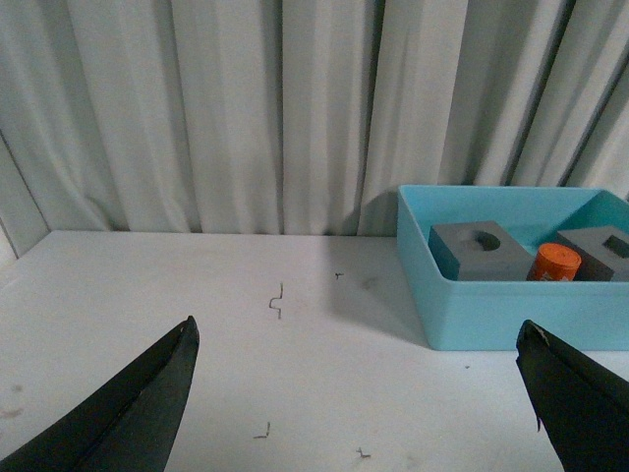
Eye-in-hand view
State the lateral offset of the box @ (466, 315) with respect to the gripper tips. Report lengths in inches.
To line the gripper up with the box @ (466, 315), it needs to move 5.8 inches right.

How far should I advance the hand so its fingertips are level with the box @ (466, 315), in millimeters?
The axial distance from the jaws to the box @ (466, 315) is 233 millimeters.

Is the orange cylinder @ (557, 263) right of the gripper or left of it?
Compared with the jaws, the orange cylinder @ (557, 263) is off to the right.

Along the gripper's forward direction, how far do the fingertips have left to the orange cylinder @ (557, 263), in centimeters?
The approach depth from the fingertips to the orange cylinder @ (557, 263) is about 29.7 centimeters.

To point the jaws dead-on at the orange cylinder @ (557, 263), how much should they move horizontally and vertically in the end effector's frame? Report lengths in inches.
The in-plane displacement from the gripper axis to the orange cylinder @ (557, 263) amounts to 10.7 inches right and 6.9 inches down.

